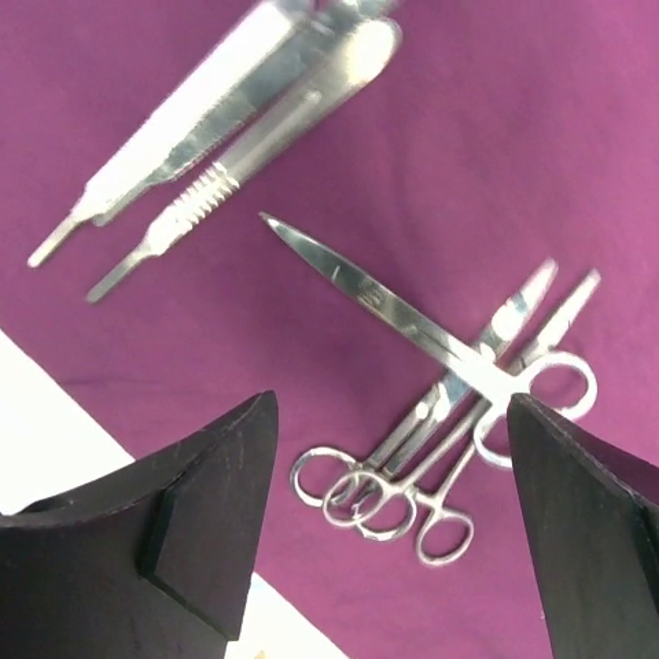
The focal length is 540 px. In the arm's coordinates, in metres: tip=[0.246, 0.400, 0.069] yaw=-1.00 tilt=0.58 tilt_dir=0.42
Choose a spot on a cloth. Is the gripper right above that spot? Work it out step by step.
Cloth: at (588, 133)
Where the gripper would land: (378, 343)
Error right in the picture ≈ 0.071 m
Error up in the picture ≈ 0.074 m
Picture right, in the arm's axes = (cos(yaw), sin(yaw)) = (cos(-1.00), sin(-1.00)) = (0.540, -0.841)
Picture up, in the arm's axes = (-sin(yaw), cos(yaw)) = (0.841, 0.540)
Move = error right · picture right + error up · picture up = 0.071 · (0.540, -0.841) + 0.074 · (0.841, 0.540) = (0.101, -0.020) m
New position = tip + move = (0.246, 0.400) + (0.101, -0.020) = (0.347, 0.380) m
Length of the move = √(0.101² + (-0.020)²) = 0.103 m
Lined up (within 0.02 m)? 0.103 ≥ 0.02, so no
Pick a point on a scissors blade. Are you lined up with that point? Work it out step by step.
Scissors blade: at (420, 330)
Where the gripper would land: (378, 343)
Error right in the picture ≈ 0.015 m
Error up in the picture ≈ 0.006 m
Picture right, in the arm's axes = (cos(yaw), sin(yaw)) = (cos(-1.00), sin(-1.00)) = (0.540, -0.841)
Picture up, in the arm's axes = (-sin(yaw), cos(yaw)) = (0.841, 0.540)
Move = error right · picture right + error up · picture up = 0.015 · (0.540, -0.841) + 0.006 · (0.841, 0.540) = (0.013, -0.009) m
New position = tip + move = (0.246, 0.400) + (0.013, -0.009) = (0.259, 0.391) m
Length of the move = √(0.013² + (-0.009)²) = 0.016 m
Lined up (within 0.02 m)? 0.016 < 0.02, so yes
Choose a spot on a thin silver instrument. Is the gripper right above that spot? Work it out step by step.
Thin silver instrument: at (363, 54)
Where the gripper would land: (378, 343)
Error right in the picture ≈ -0.004 m
Error up in the picture ≈ 0.096 m
Picture right, in the arm's axes = (cos(yaw), sin(yaw)) = (cos(-1.00), sin(-1.00)) = (0.540, -0.841)
Picture up, in the arm's axes = (-sin(yaw), cos(yaw)) = (0.841, 0.540)
Move = error right · picture right + error up · picture up = -0.004 · (0.540, -0.841) + 0.096 · (0.841, 0.540) = (0.079, 0.055) m
New position = tip + move = (0.246, 0.400) + (0.079, 0.055) = (0.325, 0.455) m
Length of the move = √(0.079² + 0.055²) = 0.096 m
Lined up (within 0.02 m)? 0.096 ≥ 0.02, so no
